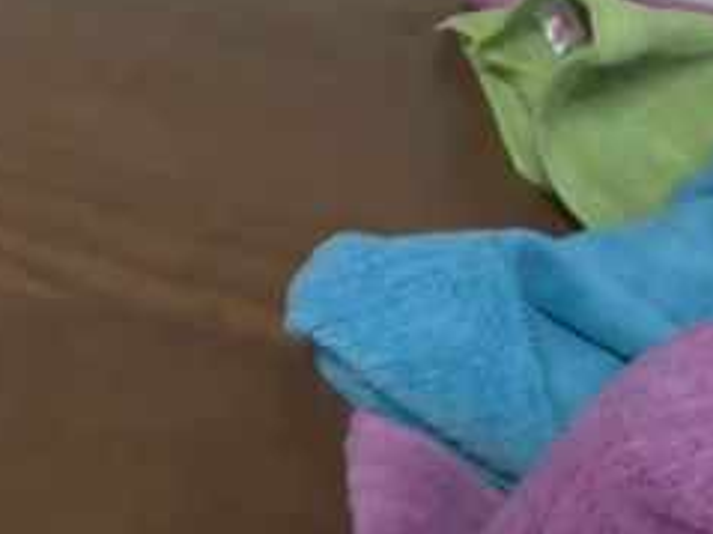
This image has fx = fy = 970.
**Question:** In this image, which is closer: the point at [484, 79] or the point at [272, 299]?
**Answer:** point at [272, 299]

**Question:** In this image, which is closer: the point at [192, 88] or the point at [407, 7]?
**Answer:** point at [192, 88]

**Question:** Give the depth of the point at [129, 150] relative to the camera. Answer in m. Leave out the unit.
**Answer:** 0.395

**Question:** the camera and the point at [630, 34] more than 0.2 m apart? (Y/N)
**Answer:** Y.

**Question:** What is the distance between the point at [129, 150] and the point at [192, 88], measured point to point, in m? Leave out the unit.
**Answer:** 0.057

**Question:** Guess how far the point at [213, 132] is from the lens. Answer in m. Leave out the unit.
**Answer:** 0.416

**Question:** Find the distance between the point at [484, 79] and the point at [213, 132]. Answer in m. Leave out the unit.
**Answer:** 0.153

